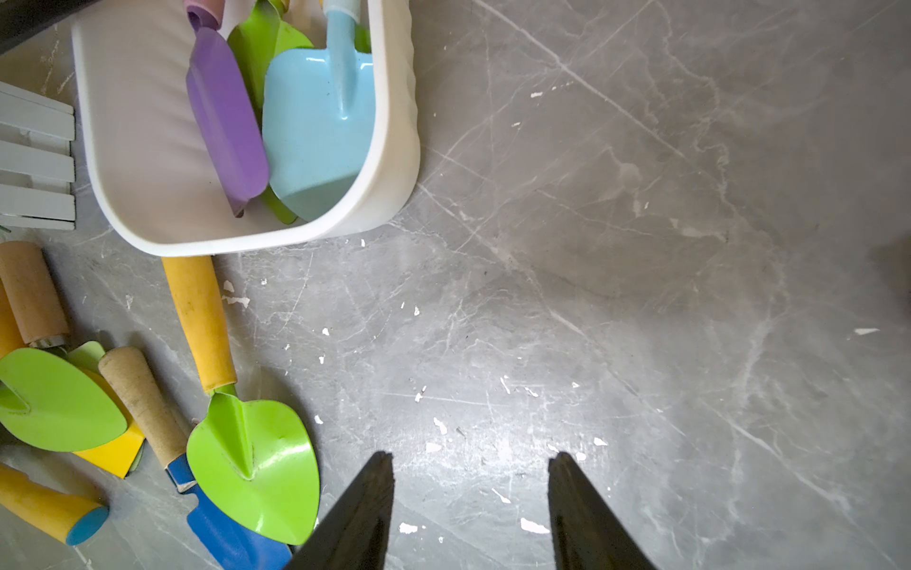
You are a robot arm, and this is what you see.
Query: Which half of the picture (left or right) would you mask so that the part of the white glossy rectangular storage box seen at (159, 194) stays visible?
Result: right
Query: Is a rightward move in the image the correct choice for getting from the light blue shovel to the pale wooden handle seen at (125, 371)?
Result: no
Query: If the pale wooden handle gets towed away from the middle of the image, which side goes last, left or right?
Result: right
Query: Printing this photo line by line beginning at the top, would the pale wooden handle start printing earlier than the light blue shovel?
Result: no
Query: Suppose the wrist-camera picture is spun 180 degrees. Of the pale wooden handle or the light blue shovel, which ends up closer to the image's top?
Result: the pale wooden handle
